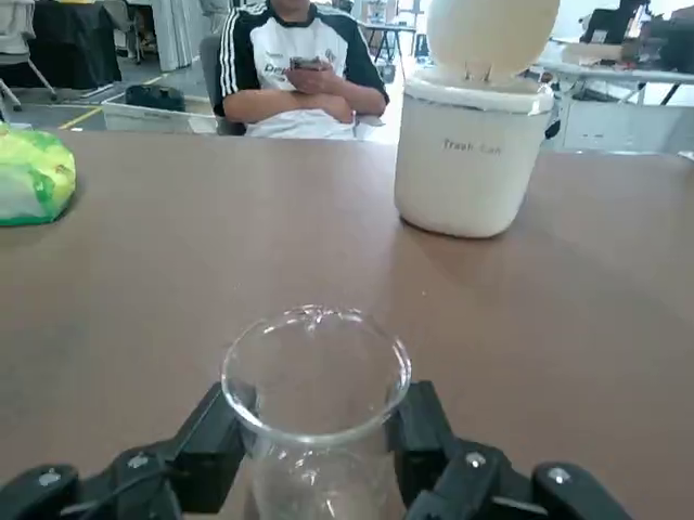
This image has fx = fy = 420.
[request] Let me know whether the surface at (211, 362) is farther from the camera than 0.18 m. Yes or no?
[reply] yes
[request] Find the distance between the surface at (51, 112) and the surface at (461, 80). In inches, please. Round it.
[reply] 162
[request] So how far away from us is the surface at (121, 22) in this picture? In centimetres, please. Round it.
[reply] 497
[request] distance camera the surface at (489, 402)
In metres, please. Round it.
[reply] 0.24
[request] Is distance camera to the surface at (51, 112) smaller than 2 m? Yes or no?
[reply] no
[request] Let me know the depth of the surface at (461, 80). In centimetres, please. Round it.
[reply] 43
